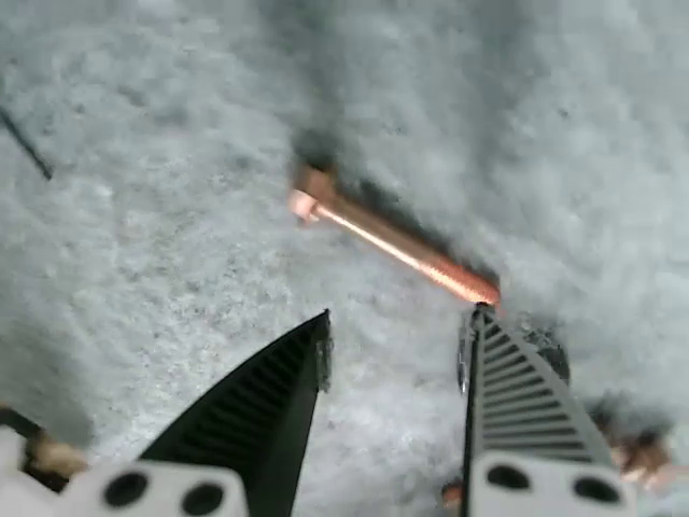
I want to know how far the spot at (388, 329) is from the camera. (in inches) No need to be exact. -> 7 inches from the camera.
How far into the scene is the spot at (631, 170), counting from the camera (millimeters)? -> 136 millimeters or so.
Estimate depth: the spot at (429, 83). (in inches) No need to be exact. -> Looks like 5 inches.
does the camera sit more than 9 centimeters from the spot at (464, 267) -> yes
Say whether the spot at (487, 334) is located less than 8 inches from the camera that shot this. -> yes
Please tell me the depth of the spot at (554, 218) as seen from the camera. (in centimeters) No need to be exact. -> Maybe 15 centimeters.
